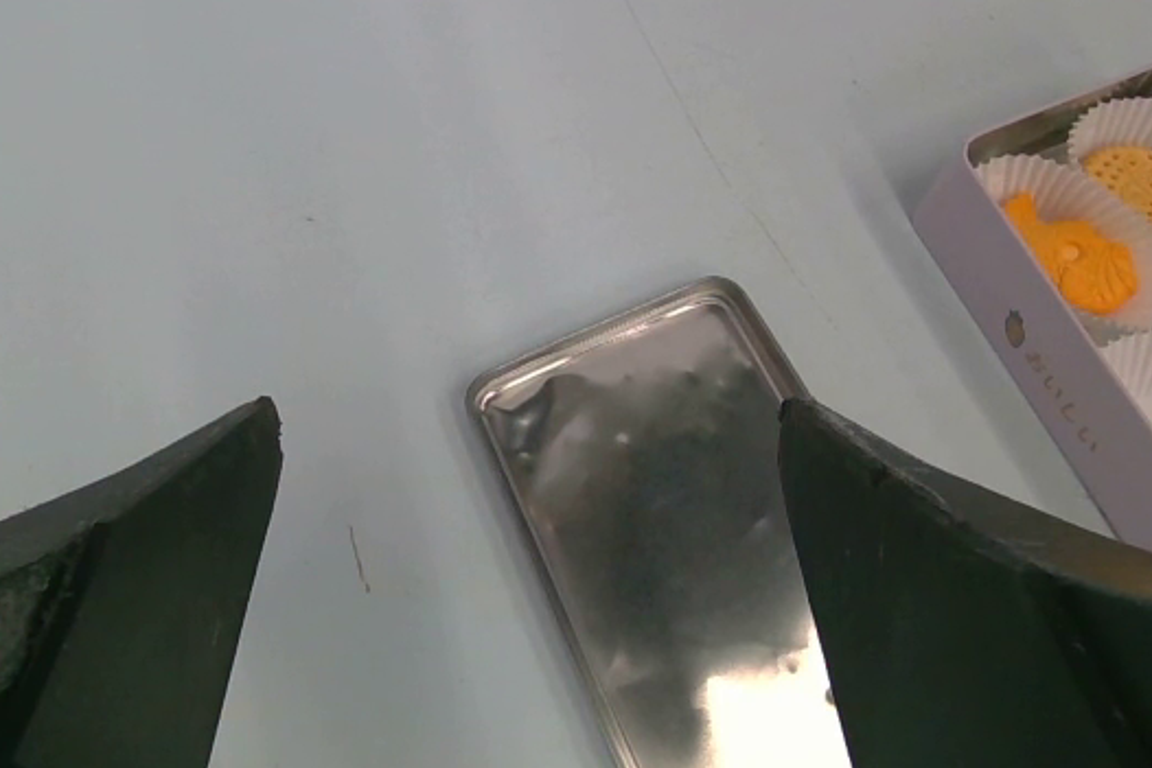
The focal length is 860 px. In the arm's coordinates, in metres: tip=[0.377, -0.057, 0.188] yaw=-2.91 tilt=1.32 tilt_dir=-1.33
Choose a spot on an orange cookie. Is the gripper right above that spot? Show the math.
Orange cookie: at (1144, 176)
Spot straight below the gripper: (555, 577)
Error right in the picture ≈ 0.245 m
Error up in the picture ≈ 0.154 m
Picture right, in the arm's axes = (cos(yaw), sin(yaw)) = (cos(-2.91), sin(-2.91)) = (-0.973, -0.230)
Picture up, in the arm's axes = (-sin(yaw), cos(yaw)) = (0.230, -0.973)
Move = error right × picture right + error up × picture up = 0.245 × (-0.973, -0.230) + 0.154 × (0.230, -0.973) = (-0.203, -0.206) m
New position = tip + move = (0.377, -0.057) + (-0.203, -0.206) = (0.174, -0.263) m
Distance to move = √((-0.203)² + (-0.206)²) = 0.289 m
Lined up (within 0.02 m)? 0.289 ≥ 0.02, so no
